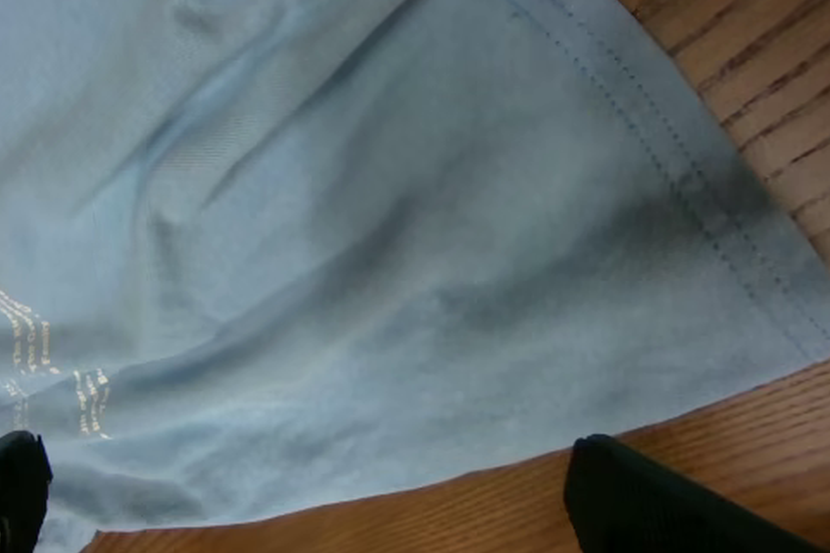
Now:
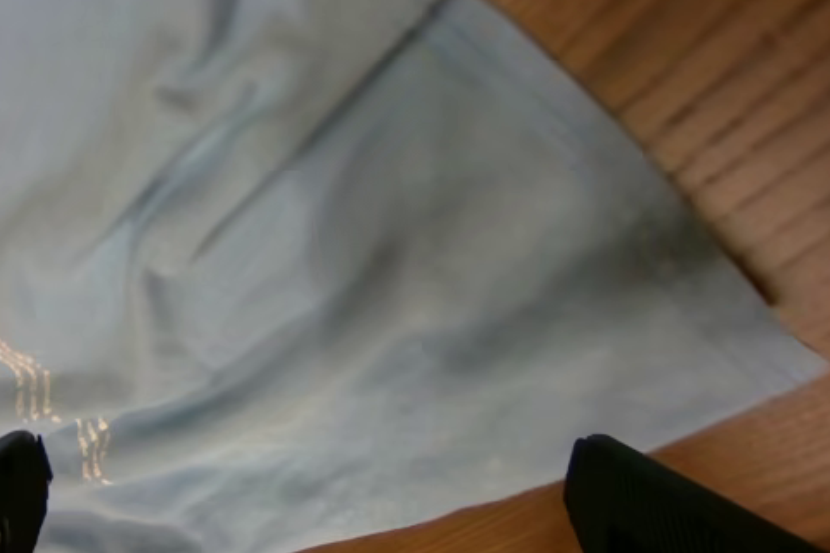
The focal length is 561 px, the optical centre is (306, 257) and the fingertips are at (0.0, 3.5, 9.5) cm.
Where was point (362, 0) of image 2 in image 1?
out of view
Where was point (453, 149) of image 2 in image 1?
[488, 90]
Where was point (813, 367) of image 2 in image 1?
out of view
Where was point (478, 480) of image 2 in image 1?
[491, 442]
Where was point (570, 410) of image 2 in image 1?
[594, 373]
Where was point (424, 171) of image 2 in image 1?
[456, 113]
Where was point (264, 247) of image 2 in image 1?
[280, 192]
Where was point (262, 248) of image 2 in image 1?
[278, 194]
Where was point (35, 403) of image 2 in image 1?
[32, 355]
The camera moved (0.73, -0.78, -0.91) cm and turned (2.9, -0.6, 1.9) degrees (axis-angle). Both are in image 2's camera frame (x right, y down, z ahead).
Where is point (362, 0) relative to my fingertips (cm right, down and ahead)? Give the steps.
Same point in image 1: out of view, so can't triangulate
Depth by eye ≈ 14.2 cm
Right of the camera = (x - centre x) × depth / focal length = (362 - 306) × 14.2 / 561 = 1.4 cm
Down from the camera = (y - centre y) × depth / focal length = (0 - 257) × 14.2 / 561 = -6.5 cm
From the fingertips = (right, down, depth) - fingertips = (1.4, -6.5, 14.2) - (0.0, 3.5, 9.5) = (1.4, -10.0, 4.7) cm
If I closed now, would that point be between the fingertips? no
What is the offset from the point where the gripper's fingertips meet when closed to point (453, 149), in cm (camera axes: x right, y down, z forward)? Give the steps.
Same point in image 1: (488, 90)
Lens distortion: small
With the camera's turn undone = (488, 90) rotated by (-2.9, 0.6, -1.9) degrees = (487, 114)
Parallax in y = 114 - 149 = -35 px
Pixels from centre = 114 - 257 = -143 px
Depth = (focal length × move down - pixels from centre × move ahead) / parallax = (561 × (-0.78) - (-143) × (-0.91)) / (-35) = (-437.58 - 130.13) / (-35) = -567.71 / (-35) = 16.2 cm
Right of the camera = (x - centre x) × depth / focal length = (453 - 306) × 16.2 / 561 = 4.2 cm
Down from the camera = (y - centre y) × depth / focal length = (149 - 257) × 16.2 / 561 = -3.1 cm
From the fingertips = (right, down, depth) - fingertips = (4.2, -3.1, 16.2) - (0.0, 3.5, 9.5) = (4.2, -6.6, 6.7) cm
If I closed now, would that point be between the fingertips? no
